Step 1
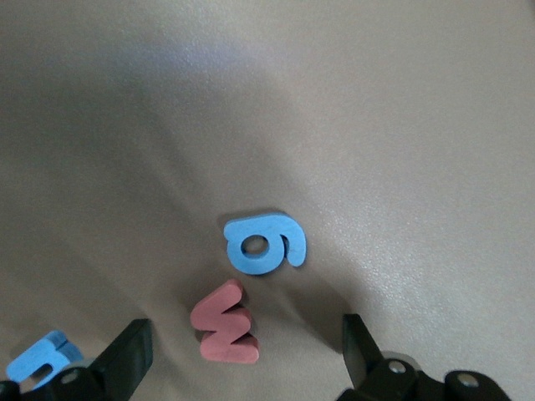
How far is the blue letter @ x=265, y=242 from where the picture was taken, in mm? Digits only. 141
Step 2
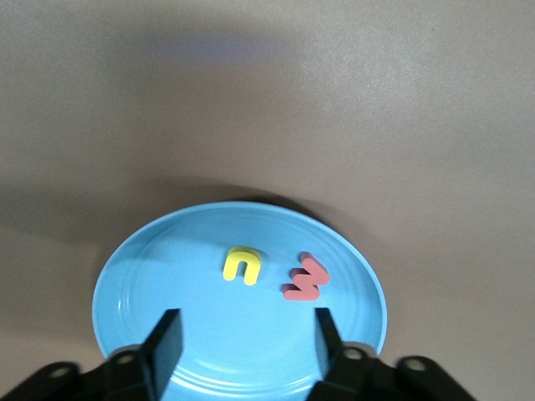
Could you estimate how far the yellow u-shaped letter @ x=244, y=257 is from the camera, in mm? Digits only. 210
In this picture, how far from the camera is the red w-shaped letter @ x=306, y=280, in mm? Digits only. 218
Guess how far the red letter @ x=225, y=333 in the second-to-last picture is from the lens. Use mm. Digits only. 137
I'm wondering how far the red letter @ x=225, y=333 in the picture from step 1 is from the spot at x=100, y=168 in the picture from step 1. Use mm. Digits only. 89
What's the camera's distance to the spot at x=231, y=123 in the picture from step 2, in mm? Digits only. 187
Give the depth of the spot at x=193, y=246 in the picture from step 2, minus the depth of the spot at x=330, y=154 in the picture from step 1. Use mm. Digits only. 75
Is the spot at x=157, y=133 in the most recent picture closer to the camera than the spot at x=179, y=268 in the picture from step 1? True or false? false
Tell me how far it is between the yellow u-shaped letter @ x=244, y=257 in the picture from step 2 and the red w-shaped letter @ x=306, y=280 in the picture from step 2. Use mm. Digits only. 46
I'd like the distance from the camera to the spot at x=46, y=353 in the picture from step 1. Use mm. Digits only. 136
